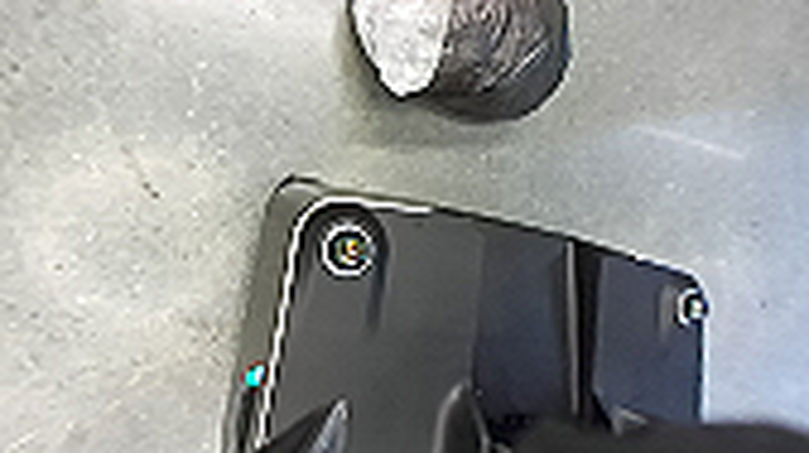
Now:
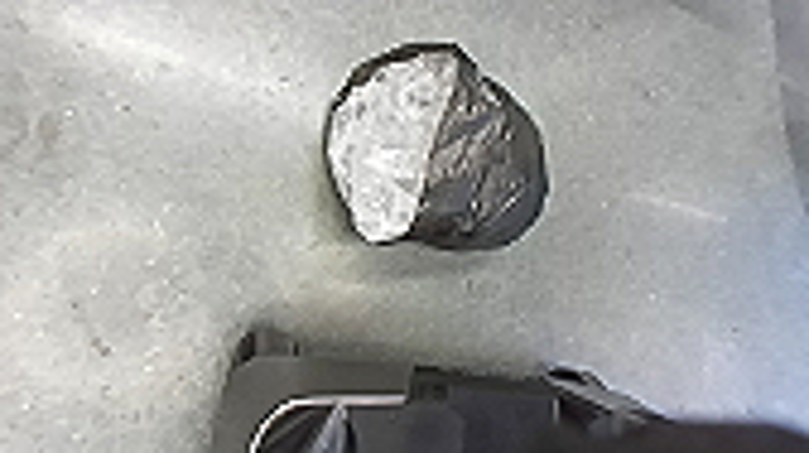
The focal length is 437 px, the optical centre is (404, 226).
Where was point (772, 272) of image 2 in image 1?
[798, 172]
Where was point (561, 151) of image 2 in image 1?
[584, 33]
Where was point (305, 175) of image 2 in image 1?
[331, 41]
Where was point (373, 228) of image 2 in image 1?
[397, 79]
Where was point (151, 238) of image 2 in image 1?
[190, 93]
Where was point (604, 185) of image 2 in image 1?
[628, 69]
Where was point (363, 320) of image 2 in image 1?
[388, 185]
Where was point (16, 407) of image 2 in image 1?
[82, 237]
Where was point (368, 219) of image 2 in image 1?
[392, 69]
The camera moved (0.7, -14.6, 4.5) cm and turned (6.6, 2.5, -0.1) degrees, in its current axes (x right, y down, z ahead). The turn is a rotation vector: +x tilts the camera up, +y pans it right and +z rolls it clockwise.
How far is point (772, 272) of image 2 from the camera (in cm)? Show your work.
Same point in image 1: (798, 172)
Lens distortion: small
Without the rotation = (798, 172) rotated by (-6.6, -2.5, 0.1) degrees = (762, 224)
Parallax in y = 224 - 272 = -48 px
Pixels from centre = 224 - 226 = -2 px
Depth = (focal length × move down - pixels from centre × move ahead) / parallax = (437 × (-14.6) - (-2) × 4.5) / (-48) = (-6380.2 - (-9)) / (-48) = -6371.2 / (-48) = 132.7 cm
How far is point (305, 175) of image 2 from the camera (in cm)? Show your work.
Same point in image 1: (331, 41)
Lens distortion: small
Without the rotation = (331, 41) rotated by (-6.6, -2.5, 0.1) degrees = (315, 96)
Parallax in y = 96 - 175 = -79 px
Pixels from centre = 96 - 226 = -130 px
Depth = (focal length × move down - pixels from centre × move ahead) / parallax = (437 × (-14.6) - (-130) × 4.5) / (-79) = (-6380.2 - (-585)) / (-79) = -5795.2 / (-79) = 73.4 cm
